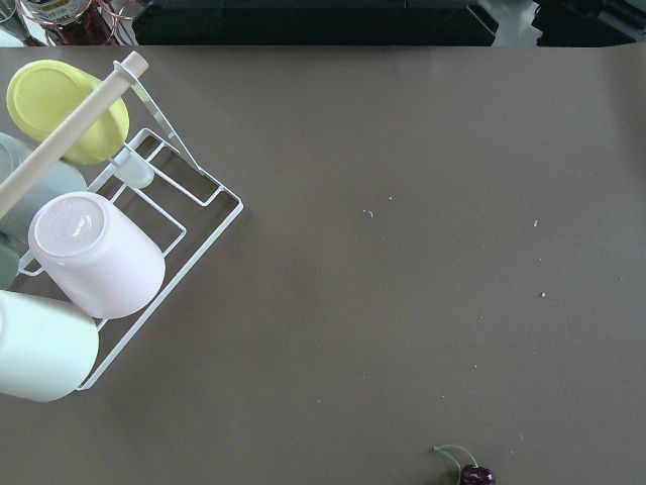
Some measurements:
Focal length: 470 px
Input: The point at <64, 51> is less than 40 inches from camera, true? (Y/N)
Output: Y
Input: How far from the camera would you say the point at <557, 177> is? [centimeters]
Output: Close to 48.1 centimeters.
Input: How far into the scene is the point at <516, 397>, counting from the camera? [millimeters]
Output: Somewhere near 430 millimeters.
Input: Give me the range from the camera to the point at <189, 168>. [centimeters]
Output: Roughly 47.9 centimeters.
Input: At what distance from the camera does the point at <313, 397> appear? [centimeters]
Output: 42.8 centimeters, roughly.
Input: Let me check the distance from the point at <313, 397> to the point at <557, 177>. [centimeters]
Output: Straight line: 32.9 centimeters.
